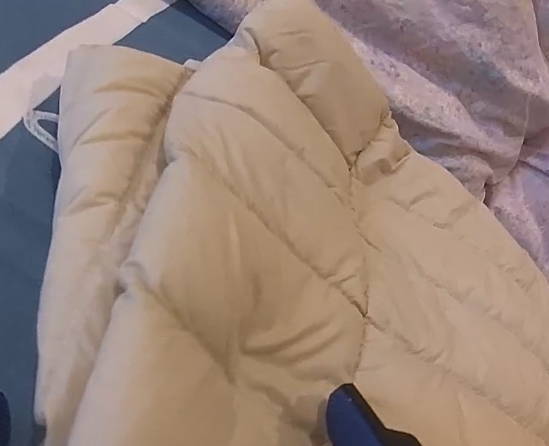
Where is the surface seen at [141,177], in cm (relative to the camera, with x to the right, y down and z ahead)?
(-4.1, -1.5, 13.1)

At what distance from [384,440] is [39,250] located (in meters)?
0.124

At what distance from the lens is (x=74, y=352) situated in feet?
0.315

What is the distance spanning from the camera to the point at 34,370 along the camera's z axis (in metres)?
0.110

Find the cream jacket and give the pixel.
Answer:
(243,311)

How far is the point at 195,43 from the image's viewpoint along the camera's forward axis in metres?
0.307

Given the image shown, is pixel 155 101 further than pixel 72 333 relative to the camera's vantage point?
Yes

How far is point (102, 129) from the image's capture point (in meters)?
0.134

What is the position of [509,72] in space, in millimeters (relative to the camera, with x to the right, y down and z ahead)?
(252, -159, 382)

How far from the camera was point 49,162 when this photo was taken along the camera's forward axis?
0.158 m

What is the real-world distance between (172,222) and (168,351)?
0.033 metres

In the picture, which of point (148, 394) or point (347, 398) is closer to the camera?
point (148, 394)

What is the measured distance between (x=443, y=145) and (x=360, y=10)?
154mm

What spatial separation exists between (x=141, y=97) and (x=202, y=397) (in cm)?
10.8

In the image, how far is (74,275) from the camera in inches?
4.12

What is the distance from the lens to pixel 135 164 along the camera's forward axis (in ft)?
0.433

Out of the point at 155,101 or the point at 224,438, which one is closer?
the point at 224,438

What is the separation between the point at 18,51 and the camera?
184 mm
